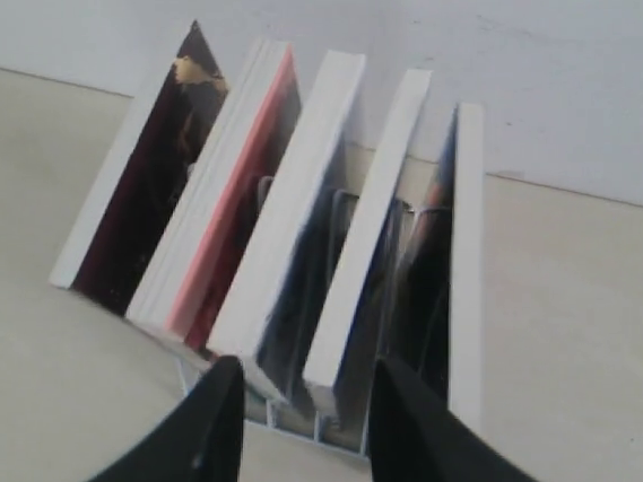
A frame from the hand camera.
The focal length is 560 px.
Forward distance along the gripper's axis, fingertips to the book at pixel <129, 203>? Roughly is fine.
The book at pixel <129, 203>: 14 cm.
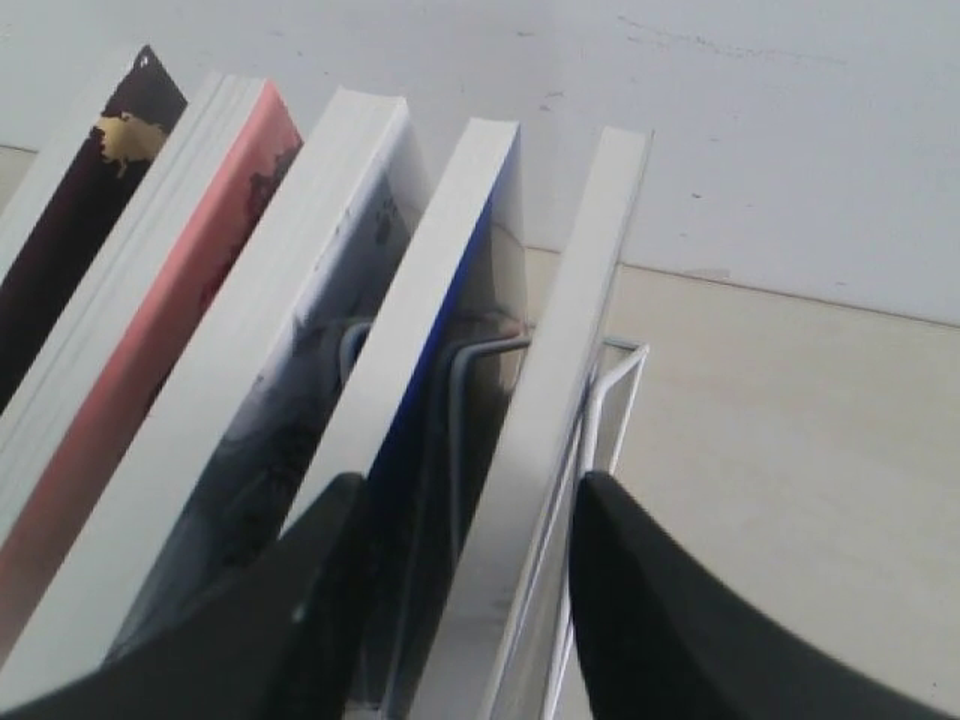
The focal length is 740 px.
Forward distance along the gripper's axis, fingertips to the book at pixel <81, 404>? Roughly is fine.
The book at pixel <81, 404>: 4 cm.
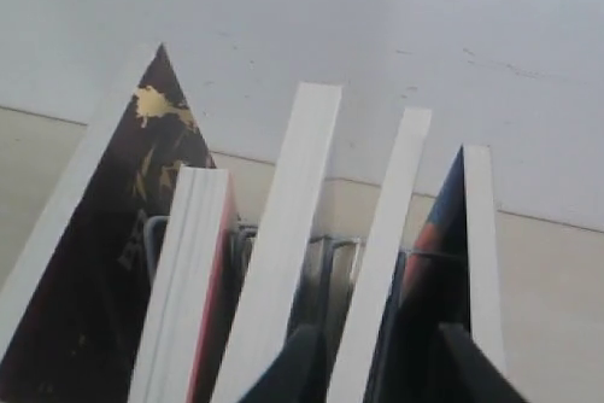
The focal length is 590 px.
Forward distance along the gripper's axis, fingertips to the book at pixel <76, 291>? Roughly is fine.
The book at pixel <76, 291>: 9 cm.
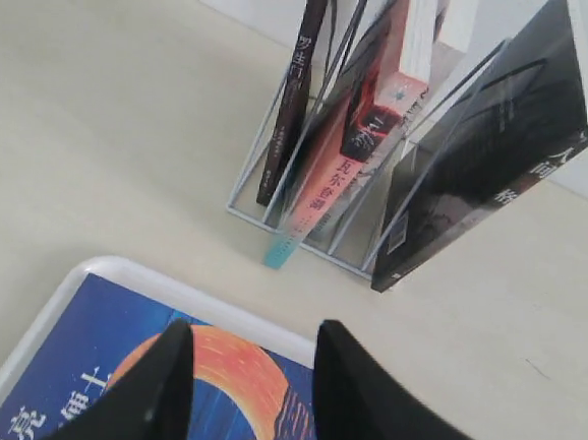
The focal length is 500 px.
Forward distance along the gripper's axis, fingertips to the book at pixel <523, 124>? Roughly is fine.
The book at pixel <523, 124>: 21 cm.
